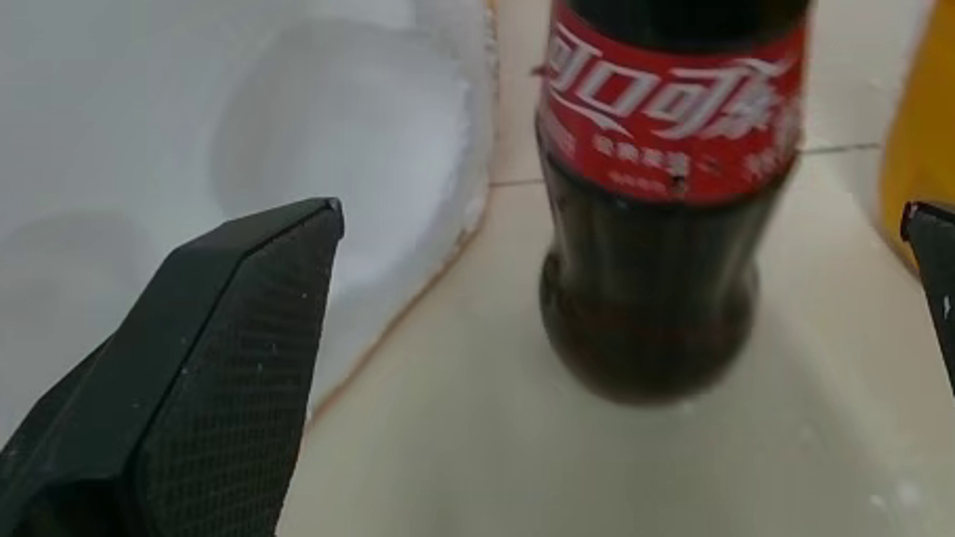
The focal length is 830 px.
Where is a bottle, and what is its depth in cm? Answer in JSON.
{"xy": [668, 116], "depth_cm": 15.2}
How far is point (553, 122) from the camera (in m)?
0.167
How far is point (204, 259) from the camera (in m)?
0.077
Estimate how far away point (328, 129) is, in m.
0.204
